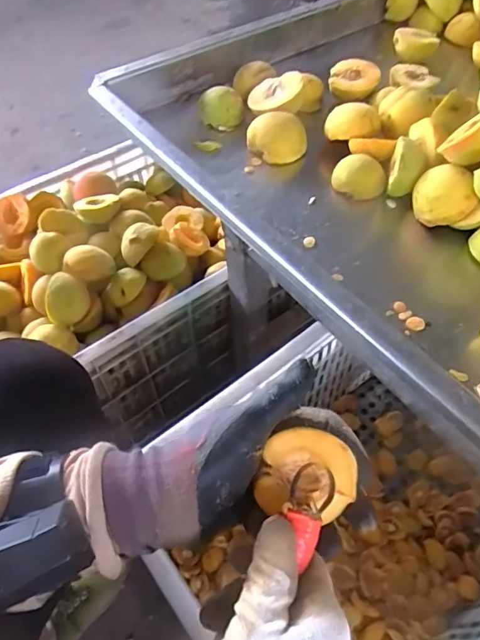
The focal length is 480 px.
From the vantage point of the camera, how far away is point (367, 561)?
60.6 cm

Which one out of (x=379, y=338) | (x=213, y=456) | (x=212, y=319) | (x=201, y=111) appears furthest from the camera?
(x=212, y=319)

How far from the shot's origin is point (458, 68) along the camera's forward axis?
2.678 ft

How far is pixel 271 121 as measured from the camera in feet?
1.833

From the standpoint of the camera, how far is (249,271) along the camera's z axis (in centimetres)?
57.1

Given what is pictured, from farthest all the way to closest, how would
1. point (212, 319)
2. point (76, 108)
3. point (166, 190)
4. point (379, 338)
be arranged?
point (76, 108) > point (166, 190) > point (212, 319) > point (379, 338)

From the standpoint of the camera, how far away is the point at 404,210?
0.519 meters

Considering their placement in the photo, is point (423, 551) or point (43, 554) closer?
point (43, 554)

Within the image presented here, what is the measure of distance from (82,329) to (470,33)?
0.722m

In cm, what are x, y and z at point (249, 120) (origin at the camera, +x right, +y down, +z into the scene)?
(1.2, -24.2, 58.9)

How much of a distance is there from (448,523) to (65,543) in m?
0.627

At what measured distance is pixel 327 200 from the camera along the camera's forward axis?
0.530m

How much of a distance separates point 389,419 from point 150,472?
24.44 inches

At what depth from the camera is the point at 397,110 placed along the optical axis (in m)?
0.546

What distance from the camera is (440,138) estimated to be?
19.52 inches

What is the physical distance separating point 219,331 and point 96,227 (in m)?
0.237

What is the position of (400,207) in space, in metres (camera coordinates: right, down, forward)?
(0.175, -0.122, 0.519)

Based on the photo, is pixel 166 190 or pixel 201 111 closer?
pixel 201 111

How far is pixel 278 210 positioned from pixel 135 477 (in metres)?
0.350

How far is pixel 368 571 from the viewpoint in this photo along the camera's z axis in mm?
597

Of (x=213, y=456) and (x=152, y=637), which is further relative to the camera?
(x=152, y=637)

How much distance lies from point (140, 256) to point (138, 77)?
225 mm

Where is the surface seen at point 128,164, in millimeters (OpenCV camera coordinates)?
(-198, -274, 859)
